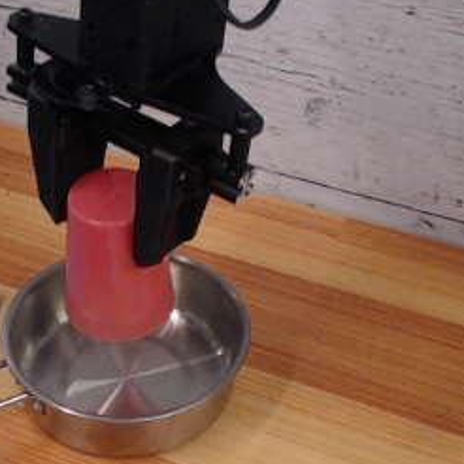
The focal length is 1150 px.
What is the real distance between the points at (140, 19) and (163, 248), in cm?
8.1
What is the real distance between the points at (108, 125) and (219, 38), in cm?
4.7
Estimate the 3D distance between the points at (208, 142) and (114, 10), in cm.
5.3
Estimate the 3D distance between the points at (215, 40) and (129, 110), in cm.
3.7
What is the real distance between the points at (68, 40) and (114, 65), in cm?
2.9
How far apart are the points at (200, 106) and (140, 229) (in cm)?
5.2
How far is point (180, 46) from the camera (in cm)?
37.0
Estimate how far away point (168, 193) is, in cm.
37.6
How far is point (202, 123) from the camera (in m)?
0.36
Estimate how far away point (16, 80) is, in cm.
41.0
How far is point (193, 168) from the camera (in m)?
0.38
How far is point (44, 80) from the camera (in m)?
0.40
